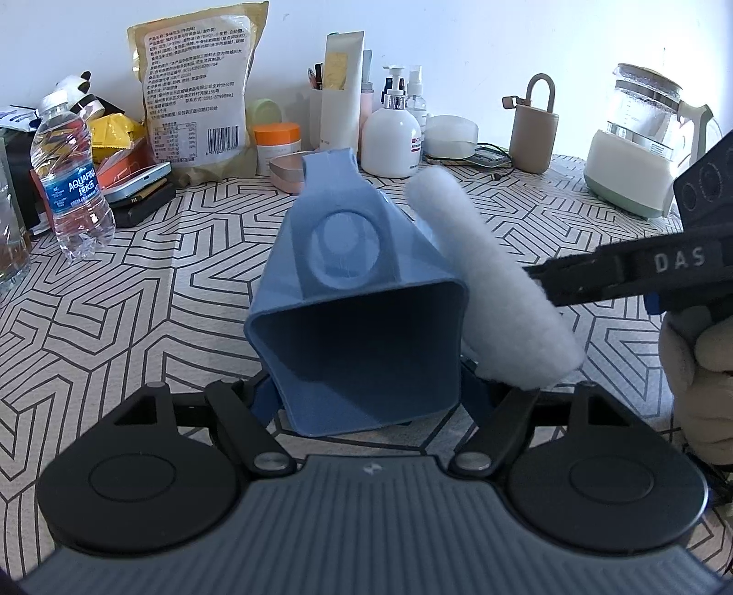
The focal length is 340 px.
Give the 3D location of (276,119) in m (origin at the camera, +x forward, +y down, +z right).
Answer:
(0.435, -0.238, -0.134)

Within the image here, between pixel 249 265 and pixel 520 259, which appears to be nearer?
pixel 249 265

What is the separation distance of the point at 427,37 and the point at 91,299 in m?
0.60

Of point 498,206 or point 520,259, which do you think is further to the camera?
point 498,206

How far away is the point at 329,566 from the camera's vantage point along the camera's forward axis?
0.04m

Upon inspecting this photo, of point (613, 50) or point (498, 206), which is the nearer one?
point (498, 206)

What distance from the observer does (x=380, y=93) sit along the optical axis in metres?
0.41

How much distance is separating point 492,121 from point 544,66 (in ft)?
0.62

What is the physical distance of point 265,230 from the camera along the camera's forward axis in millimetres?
282

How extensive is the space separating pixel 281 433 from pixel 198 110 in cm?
35.7

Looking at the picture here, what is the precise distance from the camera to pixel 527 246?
29.0 cm

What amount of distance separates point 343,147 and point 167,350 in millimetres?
306

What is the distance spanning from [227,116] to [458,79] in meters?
0.42

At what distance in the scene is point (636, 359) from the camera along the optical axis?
0.18 metres

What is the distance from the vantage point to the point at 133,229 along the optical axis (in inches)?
10.83

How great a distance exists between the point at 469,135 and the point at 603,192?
225mm

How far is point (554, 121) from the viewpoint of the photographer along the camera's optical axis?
1.445 feet

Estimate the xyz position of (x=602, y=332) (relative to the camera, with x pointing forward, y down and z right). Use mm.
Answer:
(198, 33, 162)

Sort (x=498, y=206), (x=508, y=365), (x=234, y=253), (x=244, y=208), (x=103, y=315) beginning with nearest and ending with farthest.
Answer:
(x=508, y=365)
(x=103, y=315)
(x=234, y=253)
(x=244, y=208)
(x=498, y=206)

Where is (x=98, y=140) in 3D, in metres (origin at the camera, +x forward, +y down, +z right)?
(0.253, -0.155, -0.289)

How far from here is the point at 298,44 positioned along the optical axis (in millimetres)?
413

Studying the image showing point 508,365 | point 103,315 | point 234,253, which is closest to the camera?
point 508,365

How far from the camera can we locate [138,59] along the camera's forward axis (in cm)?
27.3
